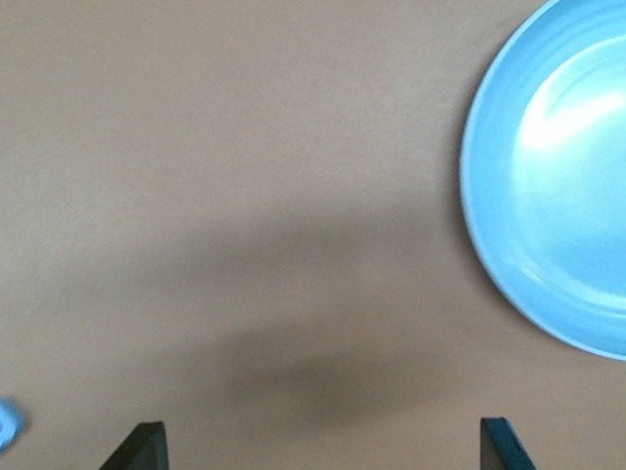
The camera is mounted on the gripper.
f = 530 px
[request] Need to know the nearer one: the point at (x=552, y=58) or the point at (x=223, y=466).
a: the point at (x=223, y=466)
b: the point at (x=552, y=58)
[reply] b
[request] Give me the range from the camera to the point at (x=518, y=246).
a: 15.4 cm
b: 27.2 cm
[reply] b
[request] What is the distance between the camera and the point at (x=503, y=105)?
a: 26.3 cm
b: 15.9 cm
[reply] a
[request] How much distance separates the camera from the point at (x=449, y=344)?
a: 29.7 cm
b: 115.7 cm
c: 46.7 cm
d: 73.5 cm
[reply] a
